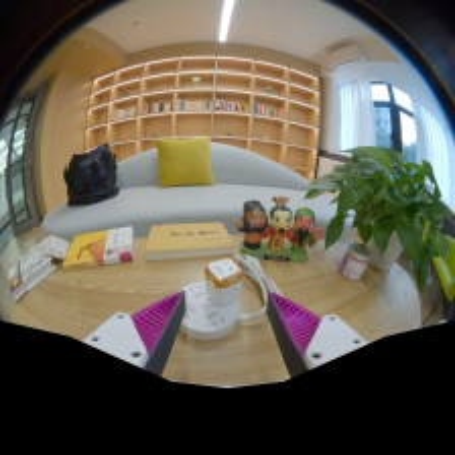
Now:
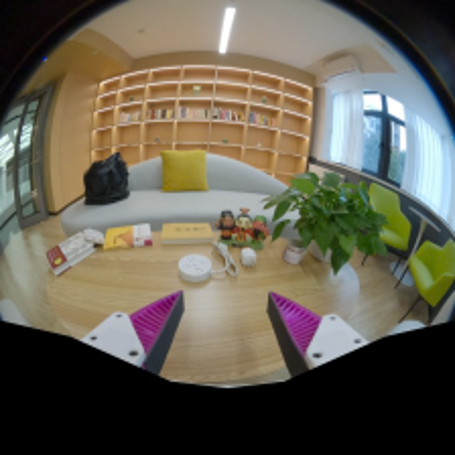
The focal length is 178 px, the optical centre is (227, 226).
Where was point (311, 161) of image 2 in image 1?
[321, 154]
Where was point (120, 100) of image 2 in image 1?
[115, 96]
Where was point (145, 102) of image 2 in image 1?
[141, 96]
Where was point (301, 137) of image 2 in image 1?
[310, 128]
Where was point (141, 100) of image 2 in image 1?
[136, 94]
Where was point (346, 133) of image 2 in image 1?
[356, 123]
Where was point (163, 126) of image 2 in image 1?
[161, 121]
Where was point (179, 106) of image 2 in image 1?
[178, 99]
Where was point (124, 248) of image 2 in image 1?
[91, 267]
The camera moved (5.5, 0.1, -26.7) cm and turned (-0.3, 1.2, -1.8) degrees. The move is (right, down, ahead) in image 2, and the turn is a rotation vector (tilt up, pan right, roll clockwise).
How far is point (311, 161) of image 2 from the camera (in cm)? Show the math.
In image 1: (321, 154)
Lens distortion: too large to triangulate
Depth by eye ≈ 274.3 cm
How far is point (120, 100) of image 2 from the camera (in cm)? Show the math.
In image 1: (115, 96)
Lens distortion: too large to triangulate
Depth by eye ≈ 193.2 cm
